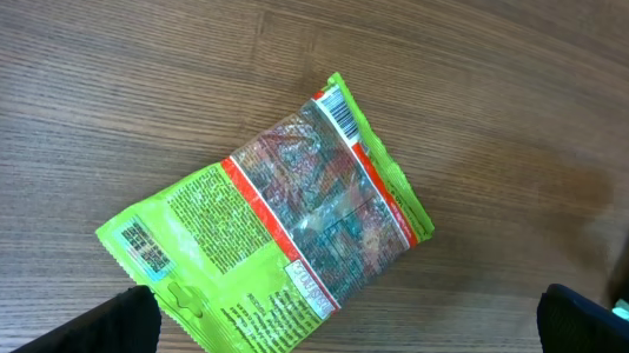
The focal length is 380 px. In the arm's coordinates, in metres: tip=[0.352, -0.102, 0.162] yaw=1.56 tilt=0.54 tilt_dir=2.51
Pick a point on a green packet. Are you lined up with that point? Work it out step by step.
Green packet: at (259, 241)
Spot straight below the gripper: (267, 219)
Error right in the image: about -0.005 m
Error up in the image: about -0.015 m
Image right, in the arm's axes = (cos(yaw), sin(yaw)) = (cos(1.56), sin(1.56)) = (0.011, 1.000)
Image up, in the arm's axes = (-sin(yaw), cos(yaw)) = (-1.000, 0.011)
Move = error right * image right + error up * image up = -0.005 * (0.011, 1.000) + (-0.015) * (-1.000, 0.011) = (0.015, -0.005) m
Target = tip + move = (0.352, -0.102) + (0.015, -0.005) = (0.367, -0.107) m
Distance to move = sqrt(0.015^2 + (-0.005)^2) = 0.016 m
Lined up (within 0.02 m)? 0.016 < 0.02, so yes
